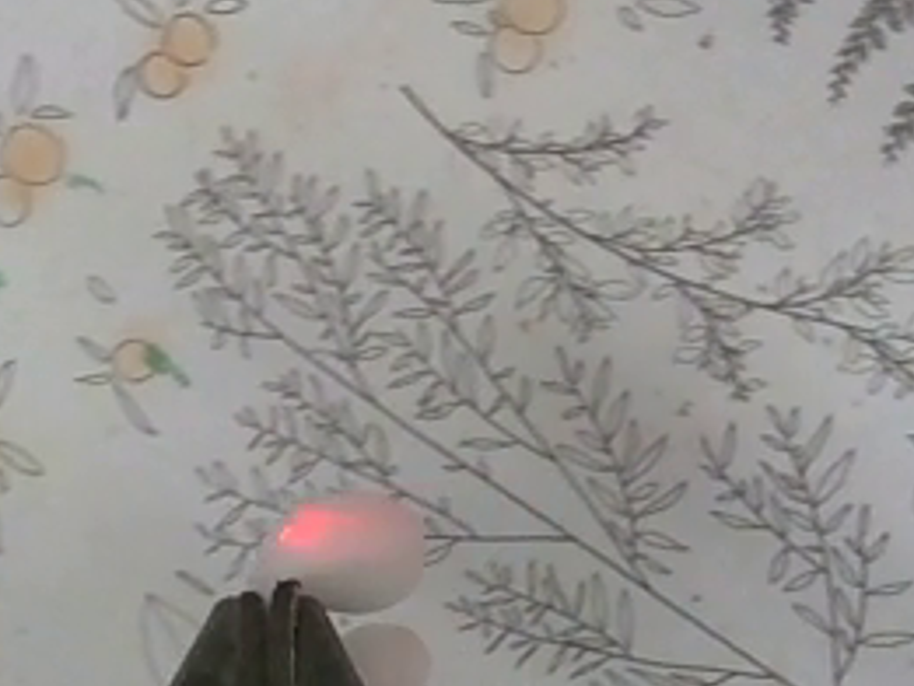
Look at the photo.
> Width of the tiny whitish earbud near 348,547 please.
Somewhere near 0.7 in.
